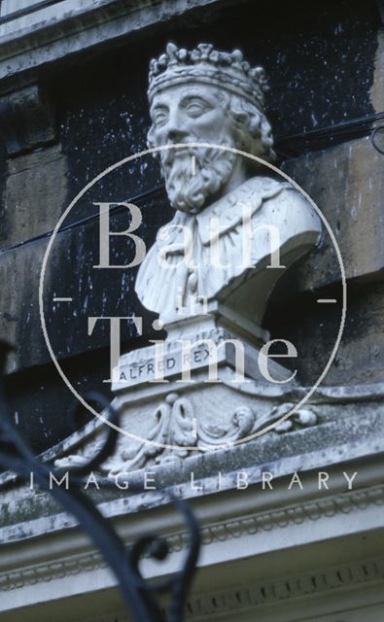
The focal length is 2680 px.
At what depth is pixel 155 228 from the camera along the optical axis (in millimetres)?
10517

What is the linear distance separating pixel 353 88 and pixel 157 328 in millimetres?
1241

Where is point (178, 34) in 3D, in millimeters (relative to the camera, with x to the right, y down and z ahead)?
(-56, -1129, 10925)

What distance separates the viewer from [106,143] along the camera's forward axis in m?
11.1

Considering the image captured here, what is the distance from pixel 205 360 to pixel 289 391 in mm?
389

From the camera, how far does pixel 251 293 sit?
9.58 m

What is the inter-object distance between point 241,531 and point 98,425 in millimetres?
1134

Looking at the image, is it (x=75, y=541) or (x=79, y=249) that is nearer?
(x=75, y=541)

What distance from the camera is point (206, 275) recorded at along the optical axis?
952 centimetres

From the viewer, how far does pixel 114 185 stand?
10.9m

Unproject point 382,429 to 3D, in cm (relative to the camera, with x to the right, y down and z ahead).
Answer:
(61, 38, 858)

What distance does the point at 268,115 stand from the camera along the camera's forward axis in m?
10.4

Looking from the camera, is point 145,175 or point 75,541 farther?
point 145,175

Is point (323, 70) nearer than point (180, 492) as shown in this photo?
No

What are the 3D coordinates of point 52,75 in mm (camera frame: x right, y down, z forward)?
(-589, -999, 11344)

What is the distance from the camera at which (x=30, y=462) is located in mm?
6603

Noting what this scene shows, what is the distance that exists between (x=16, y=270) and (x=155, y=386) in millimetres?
1797

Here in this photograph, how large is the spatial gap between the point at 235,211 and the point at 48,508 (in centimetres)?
127

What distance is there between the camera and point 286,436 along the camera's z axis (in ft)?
29.2

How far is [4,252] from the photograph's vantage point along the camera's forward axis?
11.2 meters

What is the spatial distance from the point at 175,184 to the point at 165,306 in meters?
0.48
